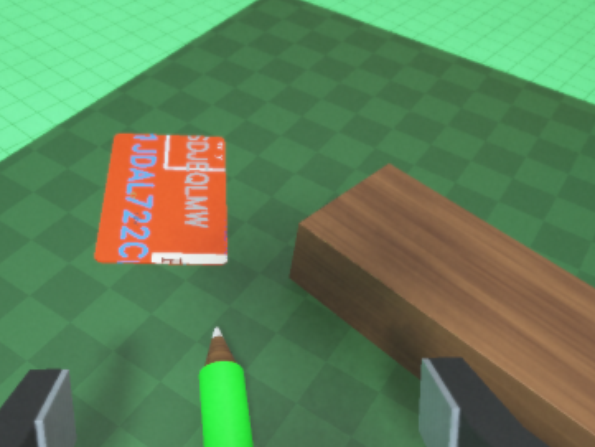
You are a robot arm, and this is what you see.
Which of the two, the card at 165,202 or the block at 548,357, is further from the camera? the card
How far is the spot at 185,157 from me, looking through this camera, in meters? roughly 0.317 meters
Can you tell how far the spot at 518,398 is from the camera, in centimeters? roughly 21.5 centimeters
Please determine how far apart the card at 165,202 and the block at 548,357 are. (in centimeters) roughly 16.4 centimeters
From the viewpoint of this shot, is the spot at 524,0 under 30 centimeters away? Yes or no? no
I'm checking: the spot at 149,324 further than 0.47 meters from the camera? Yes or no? no
